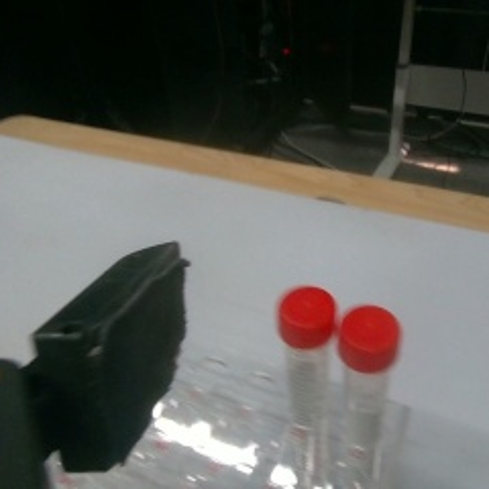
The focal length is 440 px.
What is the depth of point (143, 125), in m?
1.649
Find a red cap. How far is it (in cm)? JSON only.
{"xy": [369, 339], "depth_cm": 14.0}
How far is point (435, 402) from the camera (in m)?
0.264
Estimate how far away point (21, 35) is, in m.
1.322
